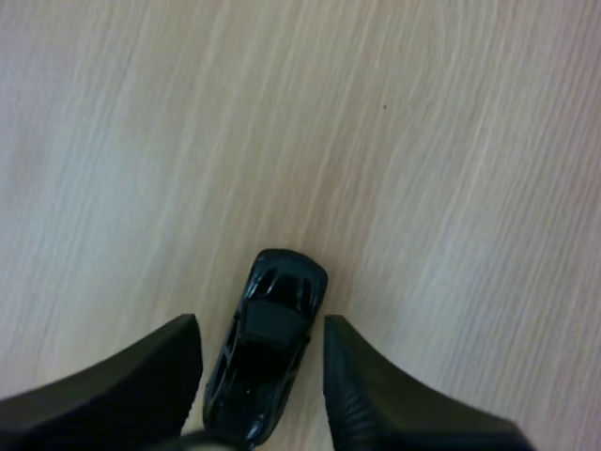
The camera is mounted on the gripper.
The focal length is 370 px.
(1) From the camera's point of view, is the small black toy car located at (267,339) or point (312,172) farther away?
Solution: point (312,172)
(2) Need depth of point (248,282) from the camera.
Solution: 12.8 centimetres
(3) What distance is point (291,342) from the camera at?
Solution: 12.1 centimetres
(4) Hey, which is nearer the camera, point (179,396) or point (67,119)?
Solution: point (179,396)
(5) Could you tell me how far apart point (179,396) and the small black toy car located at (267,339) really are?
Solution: 3.1 centimetres
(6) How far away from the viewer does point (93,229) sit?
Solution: 14.0 centimetres
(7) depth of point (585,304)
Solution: 14.3 centimetres
